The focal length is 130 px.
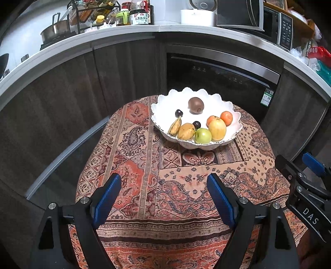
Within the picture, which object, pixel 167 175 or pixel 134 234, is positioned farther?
pixel 167 175

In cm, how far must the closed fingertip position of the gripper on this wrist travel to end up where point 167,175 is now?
17.4

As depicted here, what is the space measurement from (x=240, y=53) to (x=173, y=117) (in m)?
0.426

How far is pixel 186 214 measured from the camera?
0.229m

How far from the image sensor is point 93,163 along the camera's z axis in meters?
0.316

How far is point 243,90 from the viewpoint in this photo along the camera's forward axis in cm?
48.1

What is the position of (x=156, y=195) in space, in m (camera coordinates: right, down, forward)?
(-0.016, 0.120, 0.262)

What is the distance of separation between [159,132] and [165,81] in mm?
479

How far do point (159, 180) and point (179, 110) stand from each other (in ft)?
0.811

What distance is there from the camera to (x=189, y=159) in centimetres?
32.9

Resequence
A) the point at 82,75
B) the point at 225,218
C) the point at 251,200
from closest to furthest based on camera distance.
the point at 225,218
the point at 251,200
the point at 82,75

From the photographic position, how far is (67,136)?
1.321 ft

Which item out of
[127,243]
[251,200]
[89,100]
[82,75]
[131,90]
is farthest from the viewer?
[131,90]

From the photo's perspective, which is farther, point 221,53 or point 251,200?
point 221,53

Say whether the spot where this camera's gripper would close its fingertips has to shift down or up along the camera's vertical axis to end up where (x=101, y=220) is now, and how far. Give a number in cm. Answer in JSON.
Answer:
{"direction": "down", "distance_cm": 1.8}

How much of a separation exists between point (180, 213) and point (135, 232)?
0.327 feet

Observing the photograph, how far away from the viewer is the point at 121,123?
0.430 metres

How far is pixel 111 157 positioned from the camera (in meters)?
0.331

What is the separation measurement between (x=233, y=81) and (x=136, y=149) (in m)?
0.528

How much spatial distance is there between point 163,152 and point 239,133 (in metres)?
0.277

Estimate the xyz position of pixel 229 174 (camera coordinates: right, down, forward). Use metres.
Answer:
(0.169, 0.087, 0.292)

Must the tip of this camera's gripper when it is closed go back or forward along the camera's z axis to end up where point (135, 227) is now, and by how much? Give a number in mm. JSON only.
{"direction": "forward", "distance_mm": 79}

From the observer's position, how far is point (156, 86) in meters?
0.743

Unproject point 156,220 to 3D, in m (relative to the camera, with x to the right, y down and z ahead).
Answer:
(-0.016, 0.162, 0.221)

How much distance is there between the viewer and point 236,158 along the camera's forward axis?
1.054ft

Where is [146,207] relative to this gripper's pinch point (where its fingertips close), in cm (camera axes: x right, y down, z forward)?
(-3.8, 10.8, 11.0)

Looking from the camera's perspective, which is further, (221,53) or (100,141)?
(221,53)
